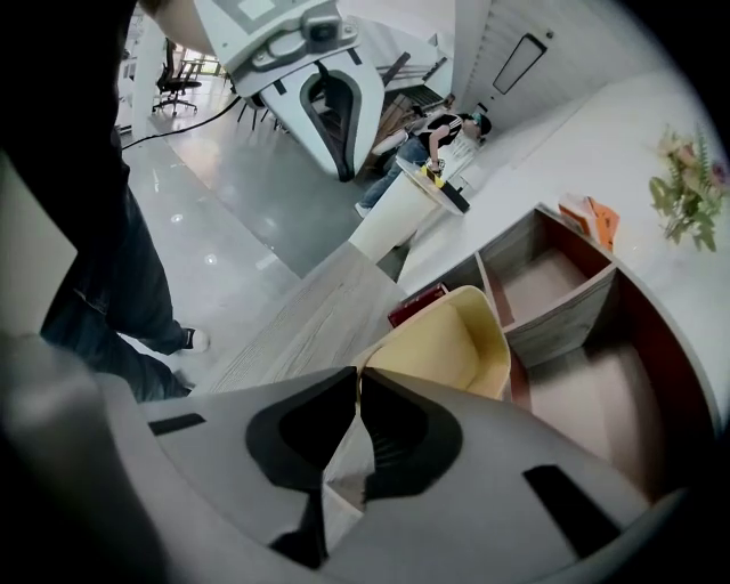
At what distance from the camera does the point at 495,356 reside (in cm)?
16.5

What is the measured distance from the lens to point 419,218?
0.948 metres

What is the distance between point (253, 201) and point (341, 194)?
949mm

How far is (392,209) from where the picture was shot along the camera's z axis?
3.072 ft

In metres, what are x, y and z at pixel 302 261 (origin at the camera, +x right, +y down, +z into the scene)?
(-0.386, -0.173, 1.093)

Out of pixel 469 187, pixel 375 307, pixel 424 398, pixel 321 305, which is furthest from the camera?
pixel 469 187

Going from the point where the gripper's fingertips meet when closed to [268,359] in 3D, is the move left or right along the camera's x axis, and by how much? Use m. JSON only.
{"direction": "left", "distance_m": 0.191}

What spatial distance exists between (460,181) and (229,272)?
1.922 m

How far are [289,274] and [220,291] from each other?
44.2cm

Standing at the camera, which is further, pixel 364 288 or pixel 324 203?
pixel 324 203

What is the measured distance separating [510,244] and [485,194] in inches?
38.14

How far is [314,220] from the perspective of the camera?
1341mm

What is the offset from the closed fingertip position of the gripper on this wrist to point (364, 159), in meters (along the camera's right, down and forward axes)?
(0.009, -0.167, 0.025)

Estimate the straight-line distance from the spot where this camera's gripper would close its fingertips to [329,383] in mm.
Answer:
24

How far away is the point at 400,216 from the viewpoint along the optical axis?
37.16 inches

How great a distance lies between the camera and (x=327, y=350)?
1.356ft

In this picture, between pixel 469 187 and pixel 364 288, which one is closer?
pixel 364 288

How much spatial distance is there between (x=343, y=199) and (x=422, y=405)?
1973 mm

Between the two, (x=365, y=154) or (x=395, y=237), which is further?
(x=395, y=237)

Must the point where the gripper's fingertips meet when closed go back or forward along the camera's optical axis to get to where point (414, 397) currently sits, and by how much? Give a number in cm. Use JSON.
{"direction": "back", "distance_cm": 3.6}

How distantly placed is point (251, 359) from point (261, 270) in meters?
0.926

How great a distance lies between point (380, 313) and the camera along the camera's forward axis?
57.5 cm

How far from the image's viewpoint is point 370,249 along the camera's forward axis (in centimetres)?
116.1

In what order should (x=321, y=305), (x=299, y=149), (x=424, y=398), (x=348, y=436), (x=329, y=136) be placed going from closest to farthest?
(x=424, y=398)
(x=329, y=136)
(x=348, y=436)
(x=321, y=305)
(x=299, y=149)

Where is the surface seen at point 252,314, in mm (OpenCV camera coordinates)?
(-657, 158, 936)

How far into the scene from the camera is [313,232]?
4.164 feet

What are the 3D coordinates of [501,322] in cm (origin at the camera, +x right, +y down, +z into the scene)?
(24.1, 5.9, 24.8)
